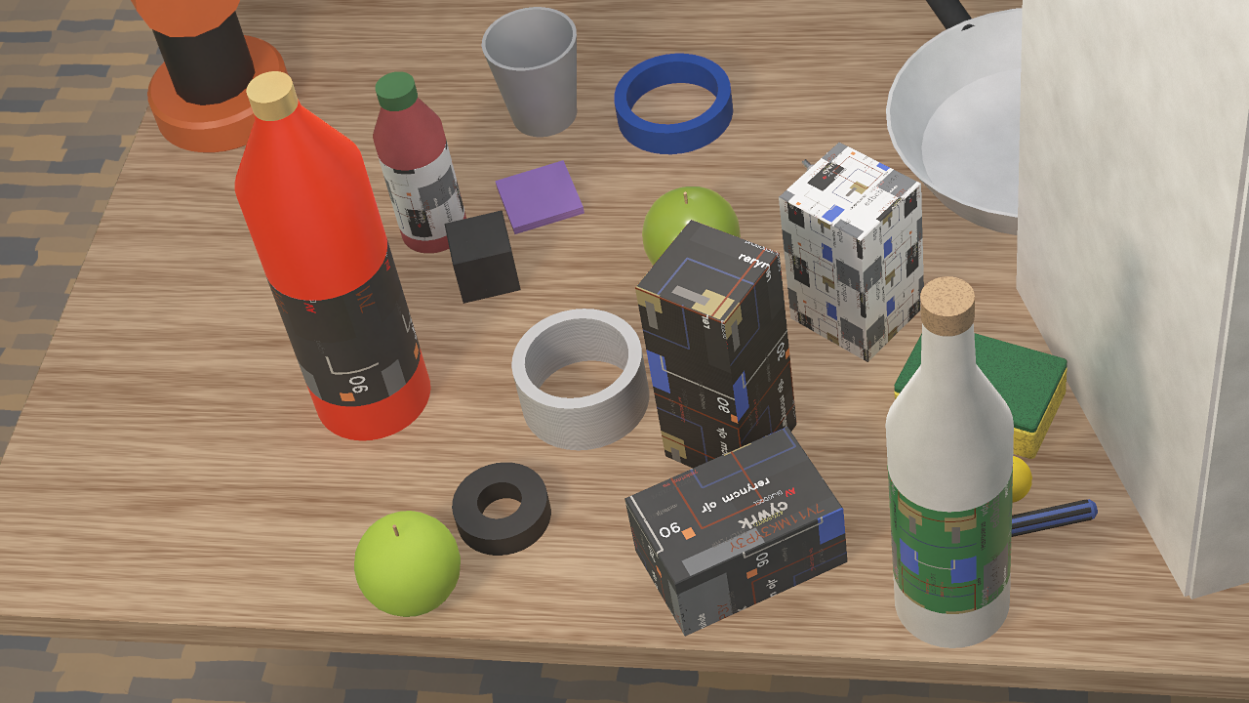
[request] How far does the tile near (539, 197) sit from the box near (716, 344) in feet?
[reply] roughly 1.2 feet
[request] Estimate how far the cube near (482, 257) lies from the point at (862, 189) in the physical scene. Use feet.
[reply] 1.0 feet or so.
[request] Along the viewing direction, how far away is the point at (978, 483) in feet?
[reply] Depth: 4.1 feet.
